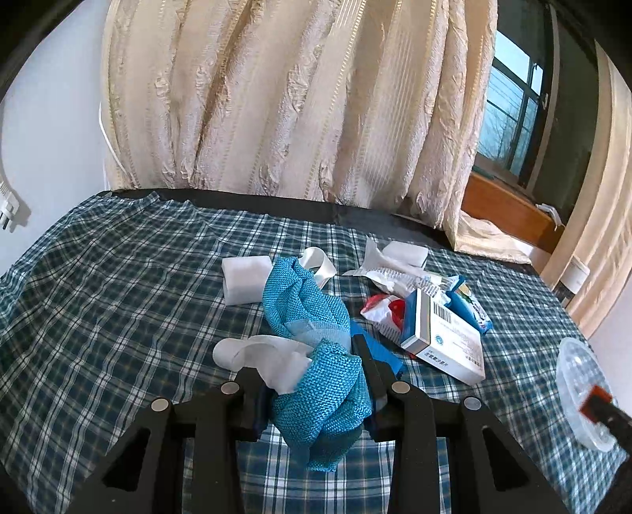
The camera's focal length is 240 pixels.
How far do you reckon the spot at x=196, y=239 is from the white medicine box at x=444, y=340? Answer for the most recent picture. 32.3 cm
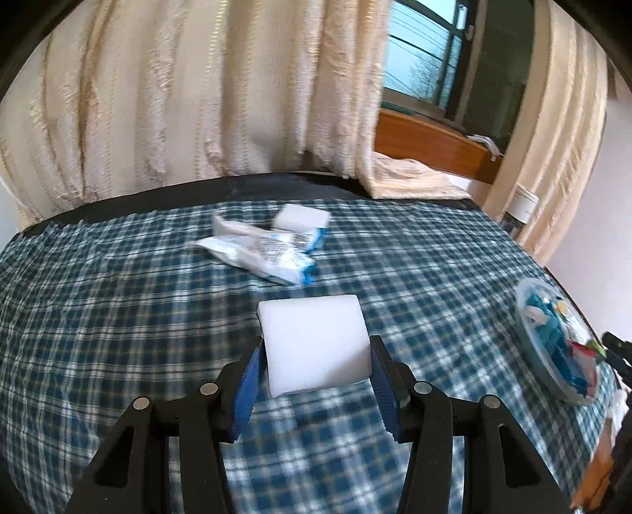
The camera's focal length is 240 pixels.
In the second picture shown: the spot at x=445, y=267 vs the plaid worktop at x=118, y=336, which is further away The spot at x=445, y=267
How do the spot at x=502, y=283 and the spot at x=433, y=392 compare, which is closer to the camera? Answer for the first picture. The spot at x=433, y=392
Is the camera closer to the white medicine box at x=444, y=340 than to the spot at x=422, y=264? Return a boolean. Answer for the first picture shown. True
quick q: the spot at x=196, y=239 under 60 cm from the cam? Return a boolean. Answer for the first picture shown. True
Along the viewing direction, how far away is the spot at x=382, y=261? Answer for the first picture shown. 28.3 cm
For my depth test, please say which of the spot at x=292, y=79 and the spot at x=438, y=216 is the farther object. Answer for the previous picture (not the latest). The spot at x=438, y=216
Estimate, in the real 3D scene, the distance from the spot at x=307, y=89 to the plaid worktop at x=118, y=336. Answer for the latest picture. 36.3 cm
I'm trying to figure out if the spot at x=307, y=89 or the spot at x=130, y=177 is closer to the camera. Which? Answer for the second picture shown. The spot at x=307, y=89
